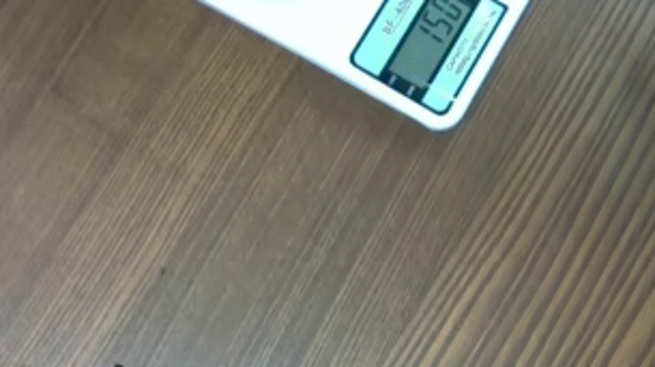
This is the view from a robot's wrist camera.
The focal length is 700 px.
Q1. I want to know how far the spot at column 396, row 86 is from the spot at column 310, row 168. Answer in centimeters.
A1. 6.1 cm

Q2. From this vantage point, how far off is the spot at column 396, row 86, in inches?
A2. 13.5 in

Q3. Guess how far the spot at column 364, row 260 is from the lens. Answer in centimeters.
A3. 35.2 cm

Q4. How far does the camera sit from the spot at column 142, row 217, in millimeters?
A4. 373 mm

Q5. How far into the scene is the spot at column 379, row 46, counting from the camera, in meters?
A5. 0.344 m

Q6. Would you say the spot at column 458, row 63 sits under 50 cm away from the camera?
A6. yes

